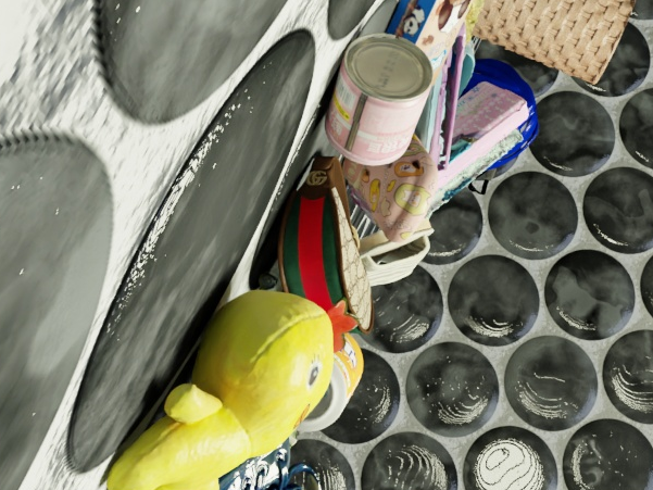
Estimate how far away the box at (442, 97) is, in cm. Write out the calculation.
Opposite edges: (462, 24), (440, 170)
True size ≈ 15.3 cm
Apparent size = √((462 − 440)² + (170 − 24)²) = 148 px
Focal length ≈ 1000 px
Distance from the camera = focal length × true size ÷ apparent size = 1000 × 15.3 ÷ 148 = 103.4 cm
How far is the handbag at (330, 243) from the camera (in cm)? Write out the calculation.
Opposite edges: (316, 156), (361, 331)
True size ≈ 15.1 cm
Apparent size = √((361 − 316)² + (331 − 156)²) = 181 px
Distance from the camera = focal length × true size ÷ apparent size = 1000 × 15.1 ÷ 181 = 83.4 cm
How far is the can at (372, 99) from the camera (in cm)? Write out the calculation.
Opposite edges: (394, 35), (357, 164)
True size ≈ 9.8 cm
Apparent size = √((394 − 357)² + (164 − 35)²) = 134 px
Distance from the camera = focal length × true size ÷ apparent size = 1000 × 9.8 ÷ 134 = 73.1 cm
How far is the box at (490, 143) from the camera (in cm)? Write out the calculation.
Opposite edges: (484, 81), (422, 223)
True size ≈ 18.6 cm
Apparent size = √((484 − 422)² + (223 − 81)²) = 155 px
Distance from the camera = focal length × true size ÷ apparent size = 1000 × 18.6 ÷ 155 = 120.0 cm
